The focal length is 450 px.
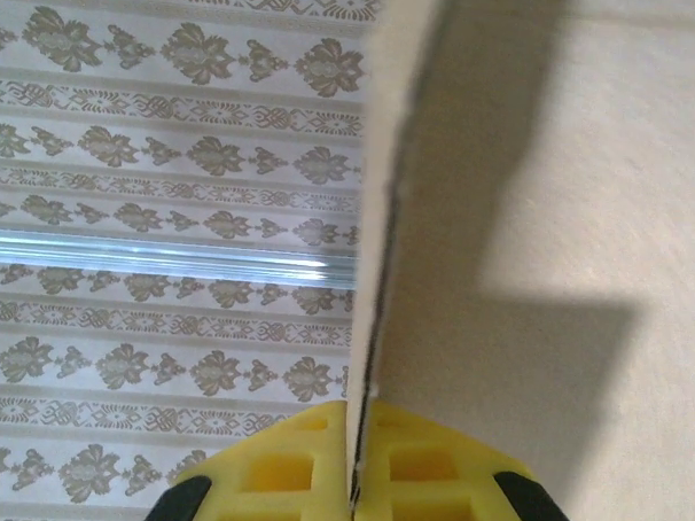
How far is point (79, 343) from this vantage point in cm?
65.6

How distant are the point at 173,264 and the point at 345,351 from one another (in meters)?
0.31

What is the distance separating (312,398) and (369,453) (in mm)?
607

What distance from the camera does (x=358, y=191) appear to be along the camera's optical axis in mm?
615

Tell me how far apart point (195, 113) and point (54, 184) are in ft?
0.86

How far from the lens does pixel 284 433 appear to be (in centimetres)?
7.7

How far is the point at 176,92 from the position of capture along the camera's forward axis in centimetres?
48.8

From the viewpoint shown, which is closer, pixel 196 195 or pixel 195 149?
pixel 195 149

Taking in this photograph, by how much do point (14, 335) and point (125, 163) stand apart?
31.8 cm

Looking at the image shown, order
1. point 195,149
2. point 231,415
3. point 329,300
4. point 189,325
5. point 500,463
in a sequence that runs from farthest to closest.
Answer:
point 329,300, point 189,325, point 231,415, point 195,149, point 500,463

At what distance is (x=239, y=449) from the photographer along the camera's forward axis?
7.3 cm

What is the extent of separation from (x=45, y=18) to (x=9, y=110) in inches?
5.87

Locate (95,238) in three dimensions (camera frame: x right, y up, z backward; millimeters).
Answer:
(-402, 36, -709)

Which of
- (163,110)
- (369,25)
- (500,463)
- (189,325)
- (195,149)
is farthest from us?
(189,325)

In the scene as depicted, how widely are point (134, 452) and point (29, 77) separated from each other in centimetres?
47.0

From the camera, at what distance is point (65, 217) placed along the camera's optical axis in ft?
2.22

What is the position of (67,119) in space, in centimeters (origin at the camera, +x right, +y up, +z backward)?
(-33.2, 16.6, -52.2)

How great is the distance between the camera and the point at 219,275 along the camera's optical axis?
2.410ft

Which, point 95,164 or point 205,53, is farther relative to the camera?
point 95,164

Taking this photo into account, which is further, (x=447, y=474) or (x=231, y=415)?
(x=231, y=415)

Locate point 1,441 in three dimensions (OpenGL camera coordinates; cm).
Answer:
(-45.0, -23.5, -57.8)

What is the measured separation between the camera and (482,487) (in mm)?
61

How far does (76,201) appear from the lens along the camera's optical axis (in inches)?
25.42
